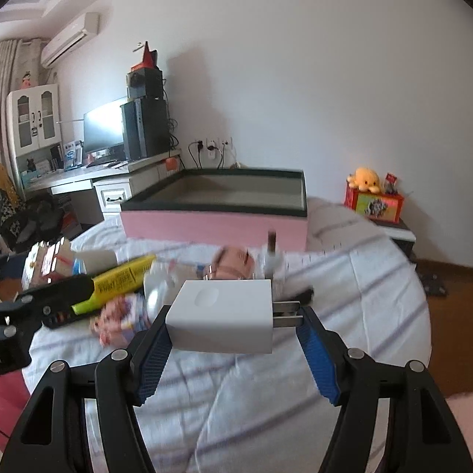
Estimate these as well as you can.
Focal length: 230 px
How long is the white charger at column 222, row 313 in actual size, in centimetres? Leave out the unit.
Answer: 6.3
